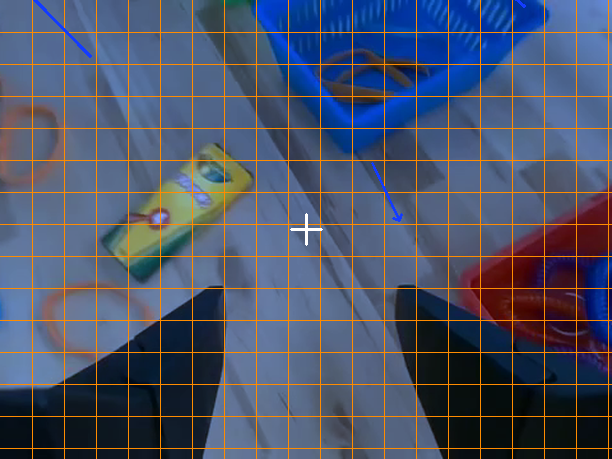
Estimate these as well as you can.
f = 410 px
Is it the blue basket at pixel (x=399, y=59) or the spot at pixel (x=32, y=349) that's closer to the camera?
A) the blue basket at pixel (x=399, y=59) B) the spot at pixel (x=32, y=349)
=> B)
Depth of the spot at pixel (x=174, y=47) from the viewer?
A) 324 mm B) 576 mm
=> A)
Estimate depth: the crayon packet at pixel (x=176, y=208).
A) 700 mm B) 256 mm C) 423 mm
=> B)
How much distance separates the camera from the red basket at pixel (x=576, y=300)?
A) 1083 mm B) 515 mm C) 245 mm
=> C)
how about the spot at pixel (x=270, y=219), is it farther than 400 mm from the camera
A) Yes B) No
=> B)
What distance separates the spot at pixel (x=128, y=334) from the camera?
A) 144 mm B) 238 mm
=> B)
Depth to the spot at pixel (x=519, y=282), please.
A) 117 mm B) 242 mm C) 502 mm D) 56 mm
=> B)
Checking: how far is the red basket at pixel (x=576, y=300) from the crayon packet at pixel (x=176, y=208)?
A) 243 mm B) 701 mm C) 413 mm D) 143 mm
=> A)
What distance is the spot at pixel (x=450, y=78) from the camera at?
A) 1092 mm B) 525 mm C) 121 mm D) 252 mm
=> D)
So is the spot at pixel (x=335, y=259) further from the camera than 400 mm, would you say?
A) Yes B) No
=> B)
